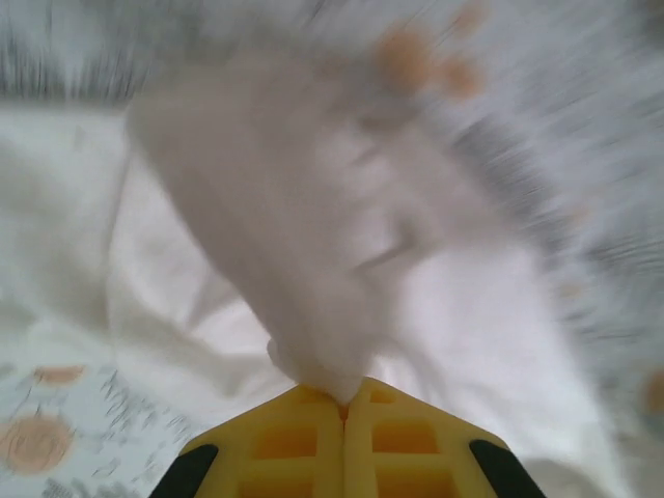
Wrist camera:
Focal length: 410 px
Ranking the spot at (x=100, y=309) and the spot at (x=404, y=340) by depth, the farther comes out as the spot at (x=404, y=340).
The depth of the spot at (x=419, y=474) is 6 centimetres.
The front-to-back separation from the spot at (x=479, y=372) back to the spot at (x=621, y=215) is 5 centimetres.
